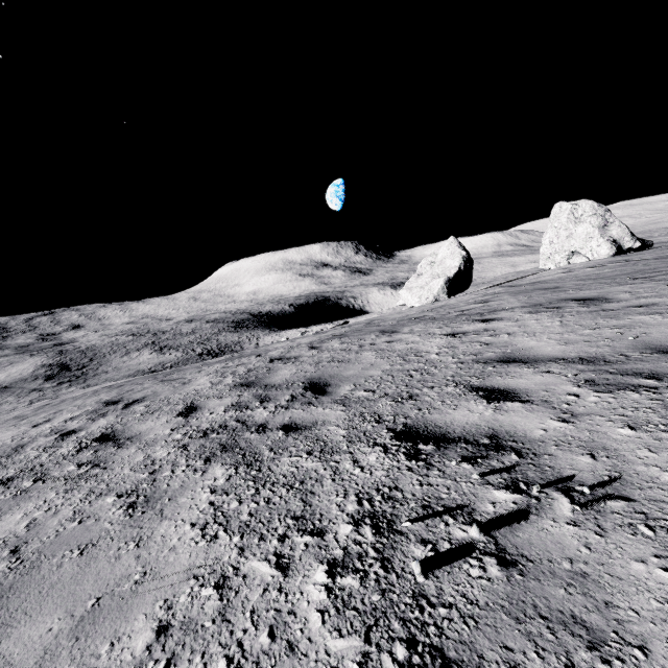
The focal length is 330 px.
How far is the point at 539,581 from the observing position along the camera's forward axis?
129cm

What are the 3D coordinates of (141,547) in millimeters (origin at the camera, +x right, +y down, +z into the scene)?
(-1155, 1281, 2004)

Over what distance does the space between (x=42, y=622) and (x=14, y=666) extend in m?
0.21

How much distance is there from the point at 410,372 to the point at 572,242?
31.1 m

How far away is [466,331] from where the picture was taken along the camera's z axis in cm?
634

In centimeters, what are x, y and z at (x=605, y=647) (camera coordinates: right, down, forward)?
(85, 98, 104)

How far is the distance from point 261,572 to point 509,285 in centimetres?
1662

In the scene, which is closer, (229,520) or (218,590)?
(218,590)

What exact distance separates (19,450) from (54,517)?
319cm

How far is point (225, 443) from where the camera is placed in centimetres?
338

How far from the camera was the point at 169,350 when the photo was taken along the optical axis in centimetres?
7581

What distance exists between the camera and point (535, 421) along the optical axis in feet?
8.28

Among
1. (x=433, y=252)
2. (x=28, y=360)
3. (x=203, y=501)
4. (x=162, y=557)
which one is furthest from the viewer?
(x=28, y=360)

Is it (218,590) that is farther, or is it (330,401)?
(330,401)

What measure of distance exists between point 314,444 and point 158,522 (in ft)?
4.12

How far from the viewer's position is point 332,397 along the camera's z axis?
4.16 m

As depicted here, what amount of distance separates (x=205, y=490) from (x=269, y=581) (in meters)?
1.18

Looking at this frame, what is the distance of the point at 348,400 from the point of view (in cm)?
392

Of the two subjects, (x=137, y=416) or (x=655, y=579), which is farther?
(x=137, y=416)

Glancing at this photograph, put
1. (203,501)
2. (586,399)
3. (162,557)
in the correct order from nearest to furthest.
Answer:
(162,557), (203,501), (586,399)

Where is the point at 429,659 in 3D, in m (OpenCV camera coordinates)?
(0.32, 1.08, 1.11)

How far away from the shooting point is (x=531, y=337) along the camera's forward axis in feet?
16.1

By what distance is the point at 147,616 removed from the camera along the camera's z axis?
4.95 feet
